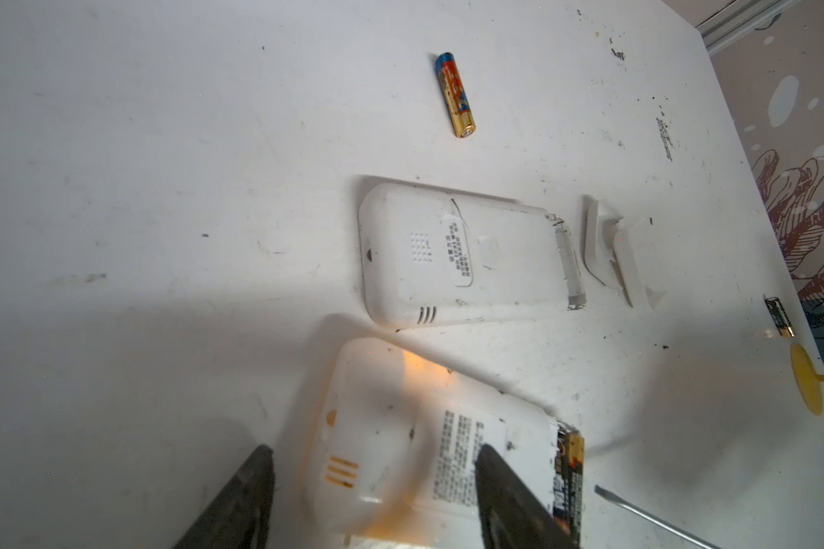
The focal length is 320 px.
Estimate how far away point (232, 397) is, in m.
0.10
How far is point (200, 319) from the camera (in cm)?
9.8
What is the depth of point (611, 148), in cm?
26.0
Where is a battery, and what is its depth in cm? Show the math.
Pixel: (445, 66)
Edges: (441, 54), (467, 136)
Apparent size = √((467 - 441)² + (136 - 54)²) = 86 px
Actual size ≈ 4.3 cm
Distance = focal length × actual size / apparent size = 320 × 4.3 / 86 = 16.0 cm
